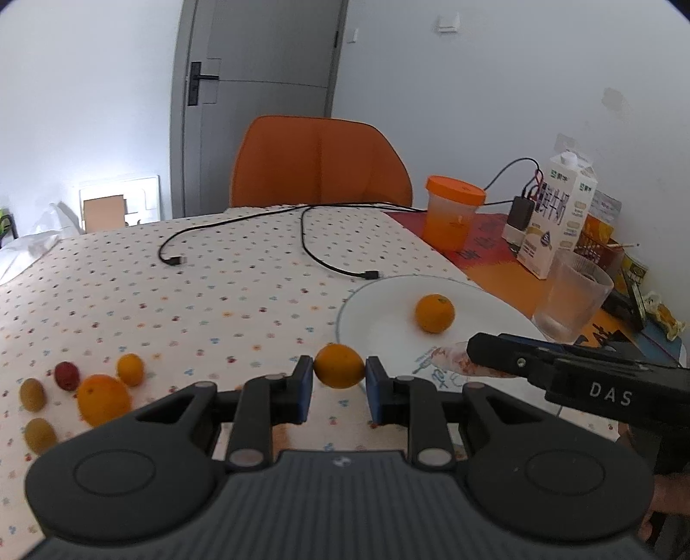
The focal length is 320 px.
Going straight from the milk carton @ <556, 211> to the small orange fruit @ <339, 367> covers 478 mm.
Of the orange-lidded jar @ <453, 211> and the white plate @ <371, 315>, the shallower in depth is the white plate.
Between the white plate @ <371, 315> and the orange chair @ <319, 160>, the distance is 605 mm.
